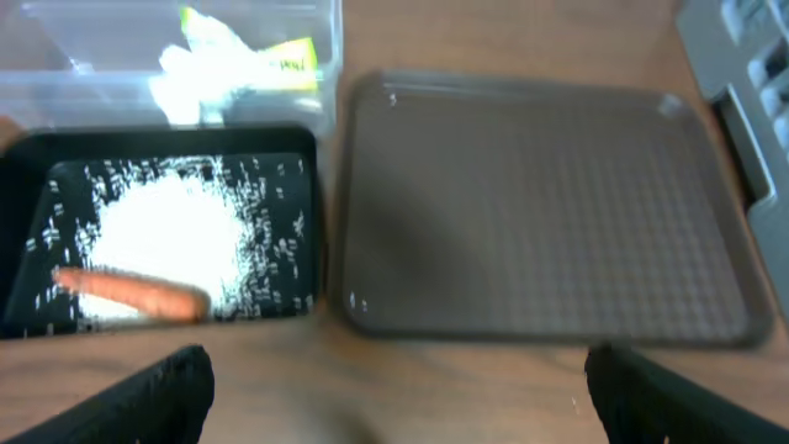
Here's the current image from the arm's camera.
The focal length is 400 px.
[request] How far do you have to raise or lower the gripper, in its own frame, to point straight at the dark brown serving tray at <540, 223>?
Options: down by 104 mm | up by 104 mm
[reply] down by 104 mm
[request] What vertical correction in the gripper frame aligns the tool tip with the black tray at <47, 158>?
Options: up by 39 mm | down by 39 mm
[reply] down by 39 mm
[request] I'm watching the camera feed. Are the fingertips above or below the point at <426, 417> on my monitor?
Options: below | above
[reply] above
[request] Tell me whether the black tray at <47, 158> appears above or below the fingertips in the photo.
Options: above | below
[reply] above
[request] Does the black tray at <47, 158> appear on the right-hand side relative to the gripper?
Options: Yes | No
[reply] No
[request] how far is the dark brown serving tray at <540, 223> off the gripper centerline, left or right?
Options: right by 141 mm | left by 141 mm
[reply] right by 141 mm
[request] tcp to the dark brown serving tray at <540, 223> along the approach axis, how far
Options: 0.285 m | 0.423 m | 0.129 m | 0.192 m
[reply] 0.285 m
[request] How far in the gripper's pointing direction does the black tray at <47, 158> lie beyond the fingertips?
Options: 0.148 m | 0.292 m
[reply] 0.292 m
